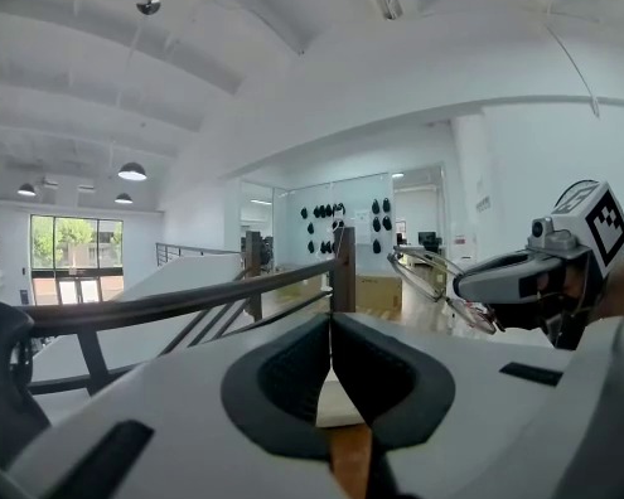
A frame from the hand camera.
Pixel [387, 246] — depth?
[1] 5.1 m [2] 2.0 m [3] 1.2 m [4] 3.2 m
4
Estimate depth: pixel [300, 86].
[1] 1.7 m [2] 1.2 m
1
What is the distance between the camera and pixel [356, 214]?
[1] 3.5 m [2] 5.6 m
1
farther from camera: pixel [420, 100] or pixel [372, 141]?
[1] pixel [420, 100] [2] pixel [372, 141]
2
Using depth, how far is pixel [420, 100] from pixel [372, 141]?
[1] 4.8 m [2] 2.3 m
2
Which sits closer to the camera, pixel [165, 216] or pixel [462, 227], in this frame?
[1] pixel [462, 227] [2] pixel [165, 216]
1
How much is the distance from pixel [387, 246] to pixel [356, 214]?
[1] 0.8 m [2] 1.6 m [3] 3.0 m
1
